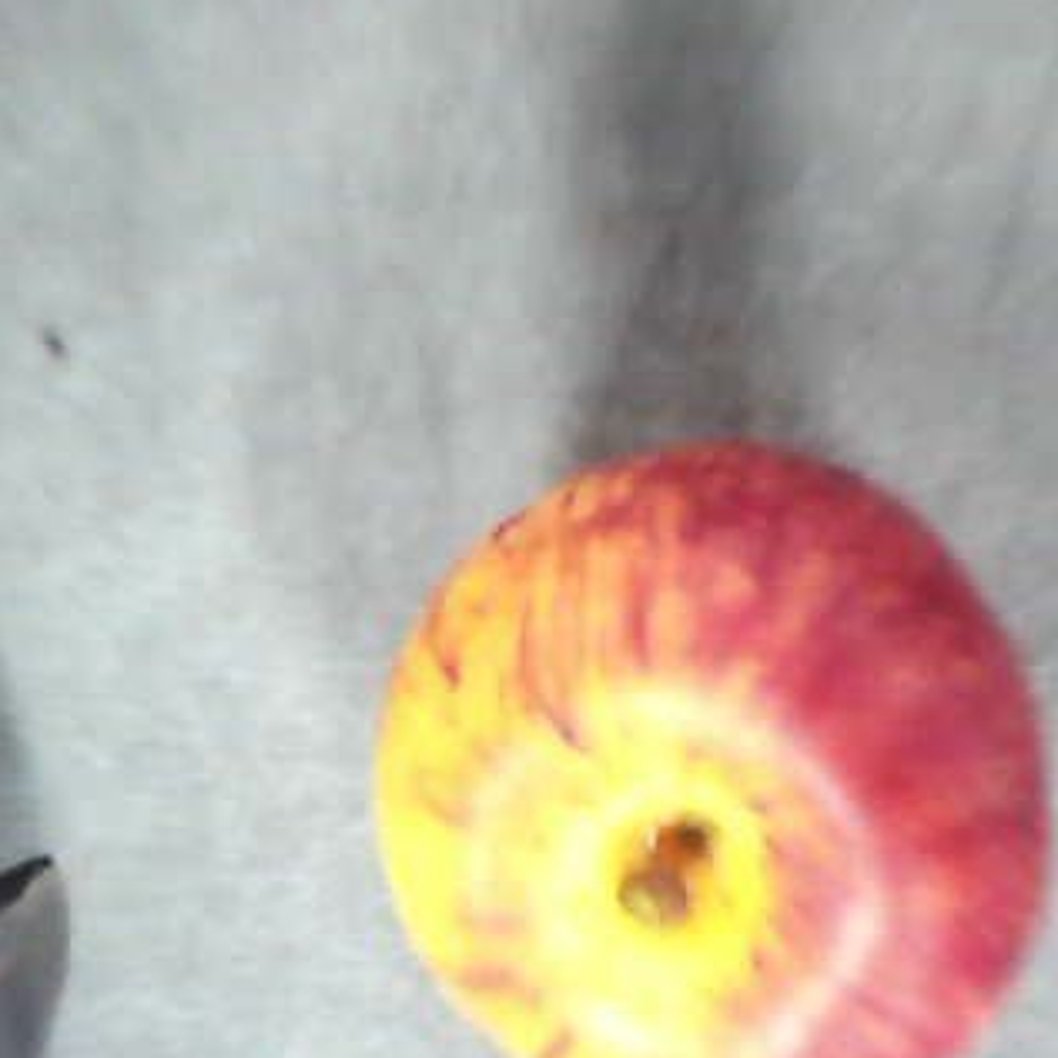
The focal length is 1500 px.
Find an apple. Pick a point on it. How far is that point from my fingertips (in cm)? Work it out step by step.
Where the fingertips would meet: at (604, 899), depth ~ 13.4 cm
Apple: at (718, 788), depth ~ 14.7 cm
Forward = object depth - fingertip depth = 14.7 - 13.4 = 1.3 cm
Right of the fingertips ~ 1.1 cm
Down from the fingertips ~ -0.8 cm
Straight-line distance = sqrt(forward**2 + right**2 + down**2) = sqrt(1.3**2 + 1.1**2 + (-0.8)**2) = 1.9 cm
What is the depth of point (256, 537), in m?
0.22
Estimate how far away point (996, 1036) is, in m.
0.21
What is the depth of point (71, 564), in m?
0.23
